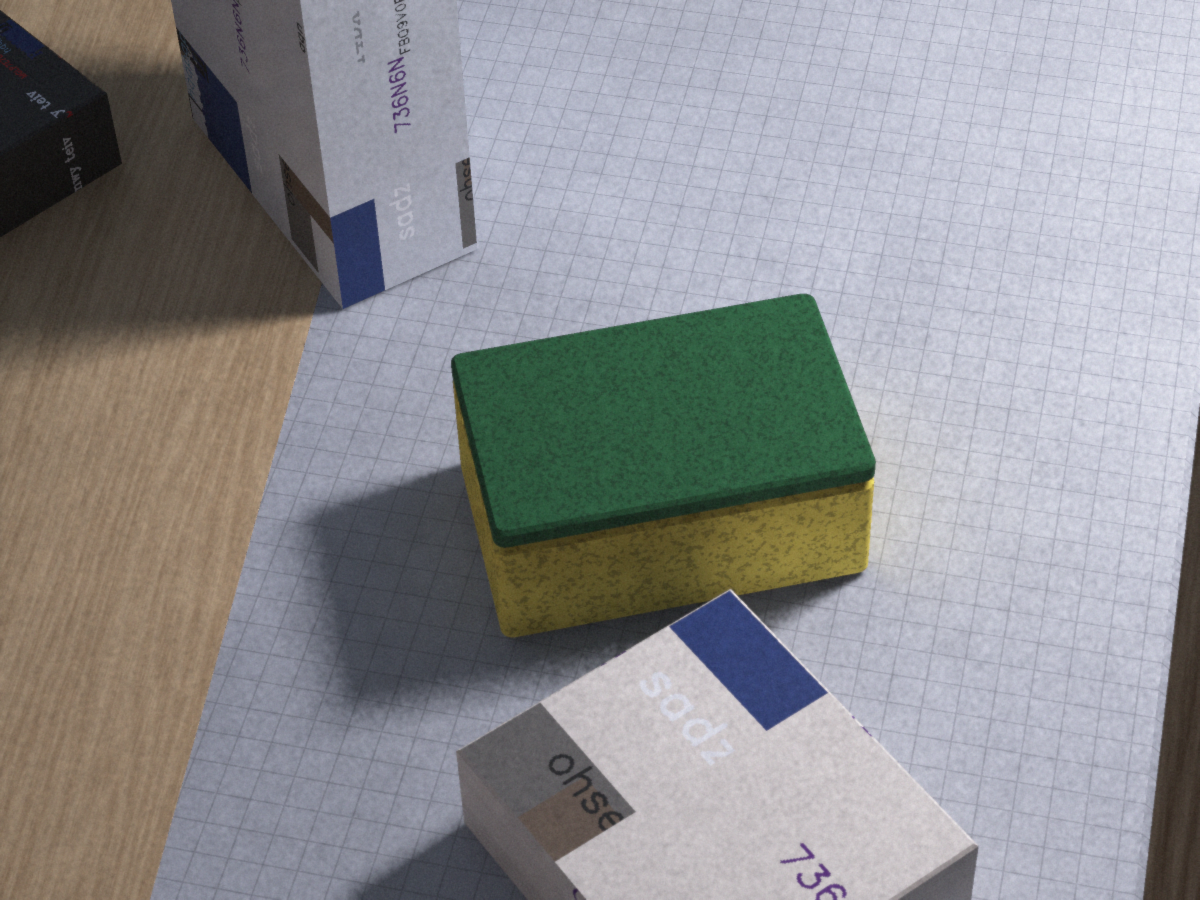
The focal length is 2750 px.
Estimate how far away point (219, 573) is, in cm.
67.2
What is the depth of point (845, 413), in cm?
64.7
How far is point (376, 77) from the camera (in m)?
0.680
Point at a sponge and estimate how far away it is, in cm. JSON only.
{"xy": [662, 463], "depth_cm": 63.8}
